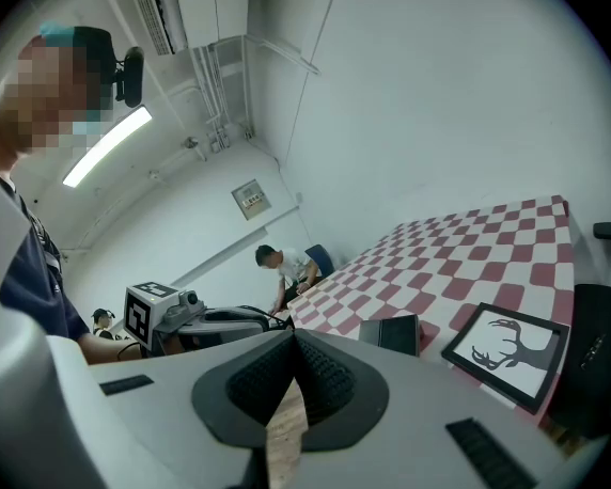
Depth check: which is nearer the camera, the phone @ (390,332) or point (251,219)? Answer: the phone @ (390,332)
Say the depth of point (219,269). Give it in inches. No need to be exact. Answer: ~94 in
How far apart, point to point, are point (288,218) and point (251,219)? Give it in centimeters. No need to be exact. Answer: ~62 cm
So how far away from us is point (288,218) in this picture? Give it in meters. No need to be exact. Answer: ~2.71 m
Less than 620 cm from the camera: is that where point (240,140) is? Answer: yes
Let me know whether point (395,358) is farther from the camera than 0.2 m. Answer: no
